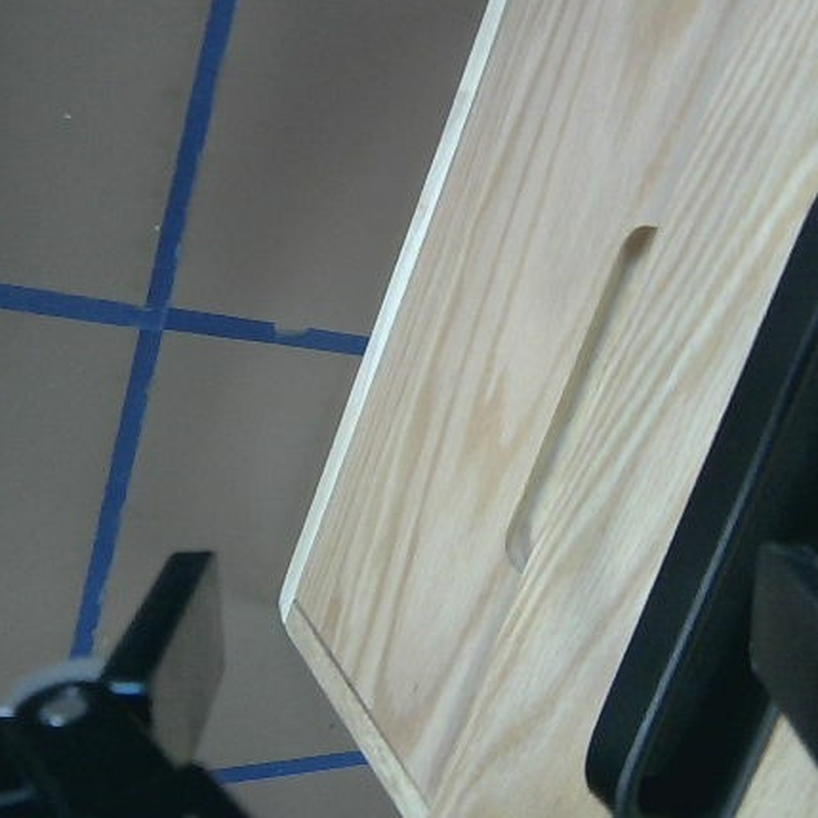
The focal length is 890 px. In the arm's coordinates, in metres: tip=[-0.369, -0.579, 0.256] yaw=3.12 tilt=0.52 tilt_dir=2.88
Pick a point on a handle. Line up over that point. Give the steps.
Handle: at (807, 475)
Going straight down, the gripper lands at: (165, 283)
Error right in the image ≈ 0.087 m
Error up in the image ≈ -0.004 m
Image right, in the arm's axes = (cos(yaw), sin(yaw)) = (cos(3.12), sin(3.12)) = (-1.000, 0.022)
Image up, in the arm's axes = (-sin(yaw), cos(yaw)) = (-0.022, -1.000)
Move = error right × image right + error up × image up = 0.087 × (-1.000, 0.022) + (-0.004) × (-0.022, -1.000) = (-0.087, 0.006) m
Target = tip + move = (-0.369, -0.579) + (-0.087, 0.006) = (-0.456, -0.573) m
Distance to move = √((-0.087)² + 0.006²) = 0.087 m
Already lined up (within 0.02 m)? 0.087 ≥ 0.02, so no
